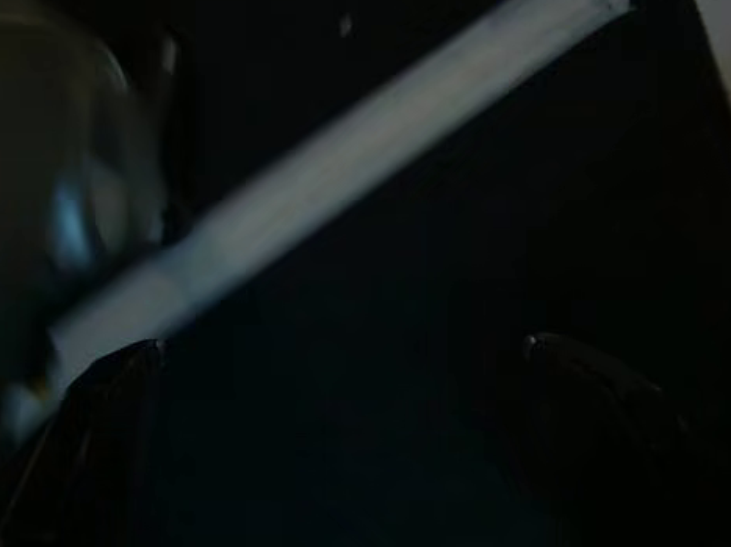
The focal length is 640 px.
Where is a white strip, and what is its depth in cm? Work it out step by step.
Pixel: (454, 83)
Edge pixels: (334, 122), (377, 183)
Span in pixels = √((377 − 334)² + (183 − 122)²) = 75 px
Actual span ≈ 6.6 cm
Distance = focal length × actual span / span in pixels = 640 × 6.6 / 75 = 56.3 cm
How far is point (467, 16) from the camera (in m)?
0.54
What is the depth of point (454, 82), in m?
0.55
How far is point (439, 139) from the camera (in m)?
0.56
